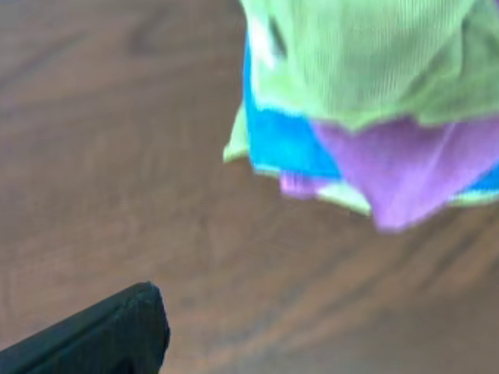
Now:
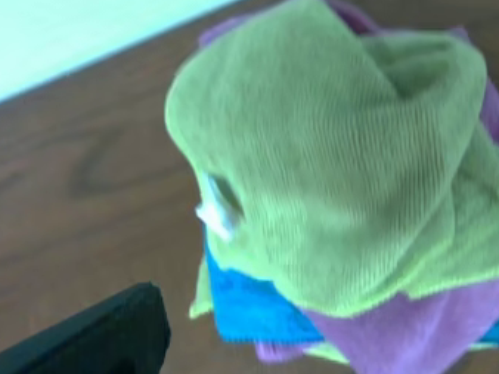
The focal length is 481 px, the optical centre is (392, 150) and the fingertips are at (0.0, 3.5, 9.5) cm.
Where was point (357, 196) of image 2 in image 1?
[387, 20]
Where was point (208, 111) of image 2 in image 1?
out of view
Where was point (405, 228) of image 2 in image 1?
[422, 52]
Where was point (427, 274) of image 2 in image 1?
[437, 98]
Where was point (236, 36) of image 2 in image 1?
out of view
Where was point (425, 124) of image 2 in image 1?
out of view
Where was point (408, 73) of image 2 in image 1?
out of view
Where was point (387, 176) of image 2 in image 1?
[412, 6]
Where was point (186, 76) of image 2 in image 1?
out of view
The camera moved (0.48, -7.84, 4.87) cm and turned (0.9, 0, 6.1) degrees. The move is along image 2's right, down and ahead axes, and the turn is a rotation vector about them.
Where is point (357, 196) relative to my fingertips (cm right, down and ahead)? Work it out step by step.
Match in image 1: (387, 20)
Lens distortion: small
With the camera's turn undone = (387, 20) rotated by (-0.9, 0, -6.1) degrees = (374, 29)
Shift in y = 29 - 196 = -167 px
Pixels from centre = 29 - 150 = -121 px
Depth = (focal length × move down - pixels from centre × move ahead) / shift = (481 × (-7.84) - (-121) × 4.87) / (-167) = (-3771.04 - (-589.27)) / (-167) = -3181.77 / (-167) = 19.1 cm
Right of the camera = (x - centre x) × depth / focal length = (357 - 392) × 19.1 / 481 = -1.4 cm
Down from the camera = (y - centre y) × depth / focal length = (196 - 150) × 19.1 / 481 = 1.8 cm
Offset = (right, down, depth) - fingertips = (-1.4, 1.8, 19.1) - (0.0, 3.5, 9.5) = (-1.4, -1.7, 9.6) cm
Is that point where the fingertips would close? no
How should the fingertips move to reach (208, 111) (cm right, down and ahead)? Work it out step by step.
Match in image 1: out of view, so can't triangulate
Estimated depth ≈ 21.4 cm
Right of the camera = (x - centre x) × depth / focal length = (208 - 392) × 21.4 / 481 = -8.2 cm
Down from the camera = (y - centre y) × depth / focal length = (111 - 150) × 21.4 / 481 = -1.7 cm
Offset = (right, down, depth) - fingertips = (-8.2, -1.7, 21.4) - (0.0, 3.5, 9.5) = (-8.2, -5.2, 11.9) cm
Is that point where the fingertips would close? no
